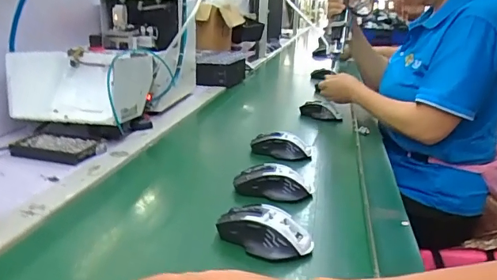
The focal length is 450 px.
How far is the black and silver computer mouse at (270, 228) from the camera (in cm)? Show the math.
Edge pixels: (218, 218), (313, 249)
Actual span: about 11.7 cm
Apparent span = sqrt((313 - 218)^2 + (249 - 218)^2) = 100 px
Distance = focal length * actual span / apparent span = 450 * 11.7 / 100 = 52.6 cm
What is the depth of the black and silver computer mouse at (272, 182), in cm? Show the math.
Edge pixels: (234, 178), (312, 192)
Actual span: about 11.9 cm
Apparent span = sqrt((312 - 234)^2 + (192 - 178)^2) = 79 px
Distance = focal length * actual span / apparent span = 450 * 11.9 / 79 = 67.8 cm
